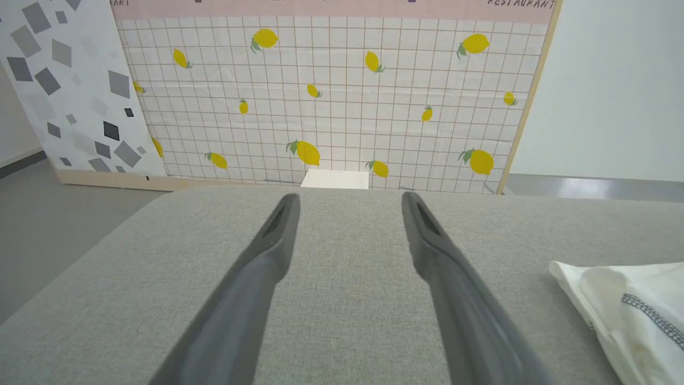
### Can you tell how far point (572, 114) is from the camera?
96.1 cm, roughly.

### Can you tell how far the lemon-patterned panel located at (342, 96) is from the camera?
82.9 cm, roughly.

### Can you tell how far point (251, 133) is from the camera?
92.2 cm, roughly.

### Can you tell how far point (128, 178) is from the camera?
107.8 cm, roughly.

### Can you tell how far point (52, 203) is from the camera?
103.1 cm, roughly.

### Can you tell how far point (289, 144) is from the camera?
92.7 cm, roughly.

